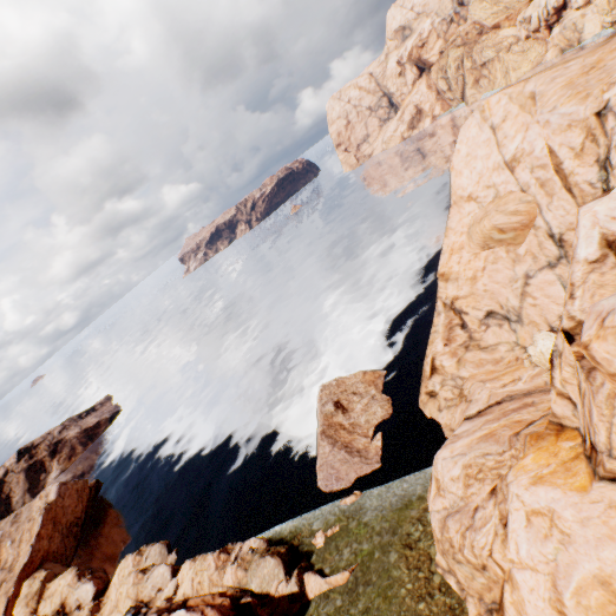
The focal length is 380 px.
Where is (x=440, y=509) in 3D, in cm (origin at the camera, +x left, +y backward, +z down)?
(-744, -2215, 1138)

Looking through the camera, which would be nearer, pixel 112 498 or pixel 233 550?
pixel 233 550

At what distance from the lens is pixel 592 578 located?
13.0 metres

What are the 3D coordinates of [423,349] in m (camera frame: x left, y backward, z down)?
(-12.38, -42.13, 4.56)

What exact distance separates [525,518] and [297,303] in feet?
201

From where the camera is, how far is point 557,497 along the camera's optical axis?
14685mm

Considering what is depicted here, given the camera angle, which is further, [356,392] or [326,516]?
[356,392]

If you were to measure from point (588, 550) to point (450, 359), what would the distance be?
20367mm

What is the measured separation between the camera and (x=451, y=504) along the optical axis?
70.9 feet

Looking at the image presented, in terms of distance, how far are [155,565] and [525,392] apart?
37.1 metres

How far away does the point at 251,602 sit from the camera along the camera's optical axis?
25.7 m

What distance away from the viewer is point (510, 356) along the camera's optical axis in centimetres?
2993

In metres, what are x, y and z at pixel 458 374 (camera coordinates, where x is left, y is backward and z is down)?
(-12.36, -32.32, 5.52)

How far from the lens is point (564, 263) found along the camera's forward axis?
23952 millimetres

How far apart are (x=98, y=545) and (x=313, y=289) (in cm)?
5333

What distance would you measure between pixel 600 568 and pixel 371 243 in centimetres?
6743

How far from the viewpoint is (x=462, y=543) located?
18831mm

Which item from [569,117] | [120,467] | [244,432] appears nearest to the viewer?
[569,117]

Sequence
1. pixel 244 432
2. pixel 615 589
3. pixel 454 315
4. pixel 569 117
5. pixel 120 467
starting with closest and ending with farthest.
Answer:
pixel 615 589 → pixel 569 117 → pixel 454 315 → pixel 244 432 → pixel 120 467

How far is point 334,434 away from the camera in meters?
37.6

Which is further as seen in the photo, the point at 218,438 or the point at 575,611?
the point at 218,438

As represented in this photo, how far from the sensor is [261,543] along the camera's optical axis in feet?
100

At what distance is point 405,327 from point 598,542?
114 feet
